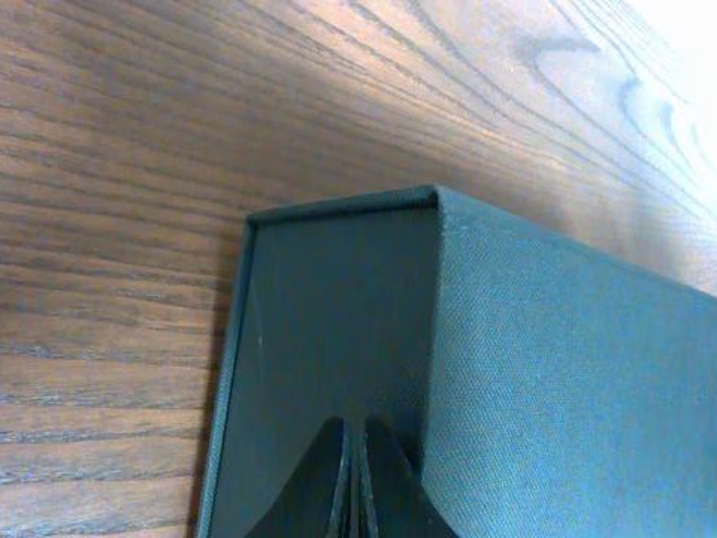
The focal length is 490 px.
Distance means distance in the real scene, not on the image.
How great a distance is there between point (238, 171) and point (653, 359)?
15.6 cm

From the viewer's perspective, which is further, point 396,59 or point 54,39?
point 396,59

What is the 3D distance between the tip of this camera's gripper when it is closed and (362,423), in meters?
0.008

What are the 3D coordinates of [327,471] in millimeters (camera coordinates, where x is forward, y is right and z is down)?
(70, -4, 29)

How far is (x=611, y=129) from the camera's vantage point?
0.37 meters

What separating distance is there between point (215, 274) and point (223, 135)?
48 mm

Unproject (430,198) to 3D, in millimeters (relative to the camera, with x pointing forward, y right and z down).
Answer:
(99, 15, -14)

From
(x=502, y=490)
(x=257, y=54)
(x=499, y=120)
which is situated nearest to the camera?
(x=502, y=490)

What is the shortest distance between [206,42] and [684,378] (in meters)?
0.21

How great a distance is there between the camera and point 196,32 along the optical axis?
163 mm

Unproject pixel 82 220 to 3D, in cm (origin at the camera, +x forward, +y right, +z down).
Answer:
(13.8, -8.0, -1.4)

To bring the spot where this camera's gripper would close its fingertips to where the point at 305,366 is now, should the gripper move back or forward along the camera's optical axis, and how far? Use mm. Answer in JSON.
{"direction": "forward", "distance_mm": 28}

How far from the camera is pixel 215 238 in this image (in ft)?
0.54

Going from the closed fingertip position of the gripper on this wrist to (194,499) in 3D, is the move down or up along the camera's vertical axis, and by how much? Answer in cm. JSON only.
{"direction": "down", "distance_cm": 4.0}

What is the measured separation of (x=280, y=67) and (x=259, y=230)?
0.229ft

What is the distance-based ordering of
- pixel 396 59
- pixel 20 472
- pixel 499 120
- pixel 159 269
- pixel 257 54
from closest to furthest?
1. pixel 20 472
2. pixel 159 269
3. pixel 257 54
4. pixel 396 59
5. pixel 499 120

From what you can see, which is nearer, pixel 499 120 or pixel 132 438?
pixel 132 438

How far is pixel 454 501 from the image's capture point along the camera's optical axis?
0.09 metres

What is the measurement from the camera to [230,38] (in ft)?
0.56

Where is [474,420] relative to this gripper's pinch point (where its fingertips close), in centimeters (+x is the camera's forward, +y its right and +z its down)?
(0.4, 2.5, -0.3)

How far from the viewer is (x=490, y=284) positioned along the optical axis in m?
0.10

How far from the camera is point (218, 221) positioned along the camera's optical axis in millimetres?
165

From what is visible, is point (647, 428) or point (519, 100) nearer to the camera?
point (647, 428)

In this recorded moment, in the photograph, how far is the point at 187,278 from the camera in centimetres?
15.7

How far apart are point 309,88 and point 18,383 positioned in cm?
14.0

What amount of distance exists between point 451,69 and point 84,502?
0.24 m

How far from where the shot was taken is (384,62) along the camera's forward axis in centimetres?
21.9
